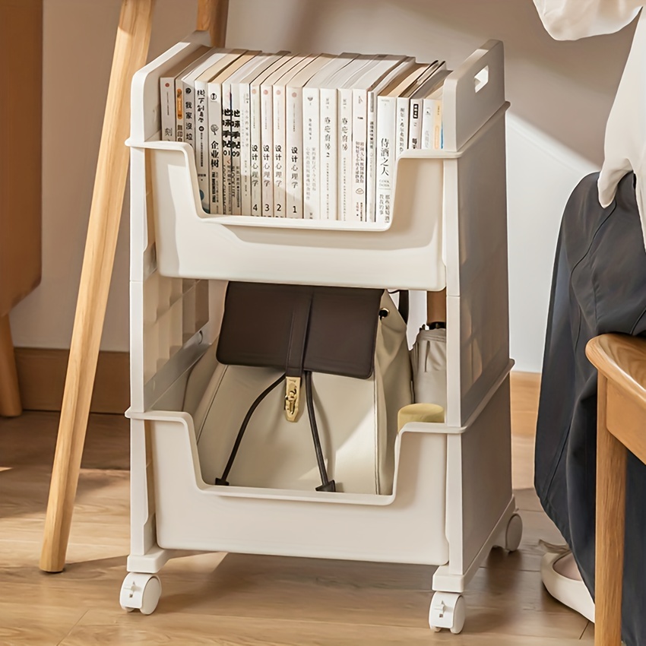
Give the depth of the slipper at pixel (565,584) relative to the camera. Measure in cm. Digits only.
188.9
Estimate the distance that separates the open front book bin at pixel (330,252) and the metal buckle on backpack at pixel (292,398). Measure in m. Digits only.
0.201
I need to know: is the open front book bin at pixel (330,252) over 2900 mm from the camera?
no
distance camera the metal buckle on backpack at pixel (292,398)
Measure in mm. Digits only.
1894
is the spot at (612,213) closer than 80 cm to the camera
no
